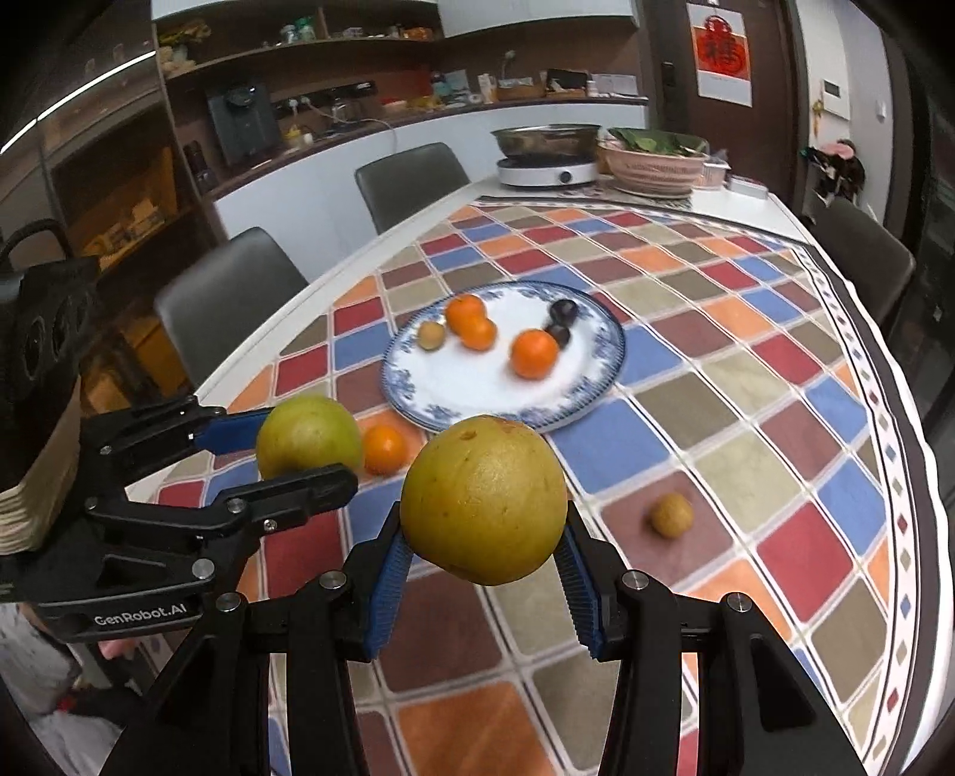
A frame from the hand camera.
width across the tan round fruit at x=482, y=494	4.4 cm
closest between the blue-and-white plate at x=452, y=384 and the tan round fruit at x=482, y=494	The tan round fruit
